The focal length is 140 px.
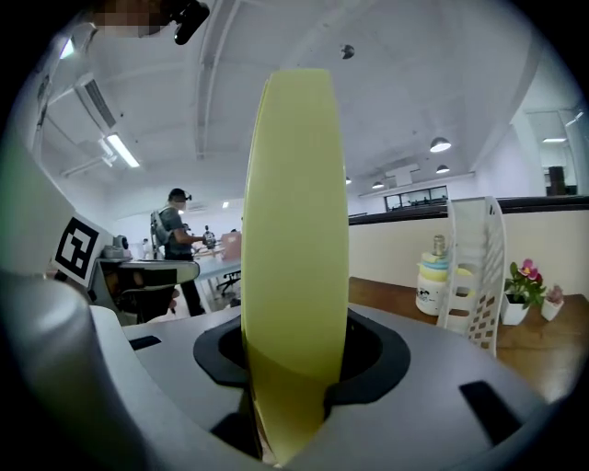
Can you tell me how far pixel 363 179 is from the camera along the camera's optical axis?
5.580 m

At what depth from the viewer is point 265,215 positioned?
60mm

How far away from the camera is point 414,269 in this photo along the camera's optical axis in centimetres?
40.5

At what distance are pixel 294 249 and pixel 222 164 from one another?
4.306 m

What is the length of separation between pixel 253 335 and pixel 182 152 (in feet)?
13.723

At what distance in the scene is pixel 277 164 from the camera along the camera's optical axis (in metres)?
0.063

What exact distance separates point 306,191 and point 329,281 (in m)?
0.043

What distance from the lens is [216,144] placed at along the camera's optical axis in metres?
2.744

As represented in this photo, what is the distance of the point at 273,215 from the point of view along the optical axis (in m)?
0.061

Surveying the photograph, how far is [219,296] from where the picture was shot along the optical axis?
7.059 feet

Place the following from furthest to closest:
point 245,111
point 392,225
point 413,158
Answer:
point 413,158, point 245,111, point 392,225

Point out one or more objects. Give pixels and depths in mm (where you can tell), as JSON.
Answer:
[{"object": "file holder", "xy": [476, 261]}, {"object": "folder", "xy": [294, 240], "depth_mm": 61}]

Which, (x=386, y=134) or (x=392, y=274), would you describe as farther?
(x=386, y=134)

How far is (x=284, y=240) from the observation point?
60 millimetres

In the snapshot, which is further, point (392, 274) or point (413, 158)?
point (413, 158)

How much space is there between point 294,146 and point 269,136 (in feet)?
0.049

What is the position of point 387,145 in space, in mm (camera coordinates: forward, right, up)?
(3509, 2724, 2782)

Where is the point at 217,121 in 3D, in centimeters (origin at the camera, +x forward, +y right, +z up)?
(208.4, -169.1, 226.6)
